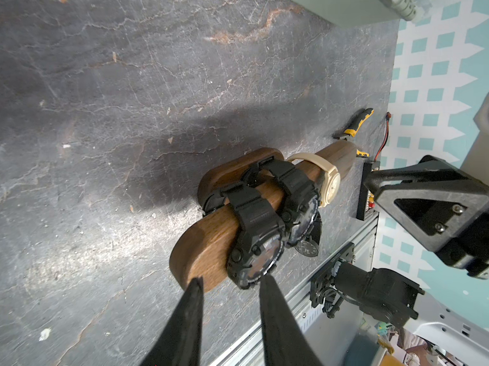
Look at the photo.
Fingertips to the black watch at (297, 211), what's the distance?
9.2cm.
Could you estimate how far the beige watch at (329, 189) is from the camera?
21.6cm.
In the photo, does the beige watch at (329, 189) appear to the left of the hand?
Nope.
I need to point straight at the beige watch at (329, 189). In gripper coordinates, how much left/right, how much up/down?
Right: 9.9cm, down: 2.7cm.
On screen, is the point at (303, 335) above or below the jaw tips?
Below.
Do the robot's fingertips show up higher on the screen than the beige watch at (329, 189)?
Nope.
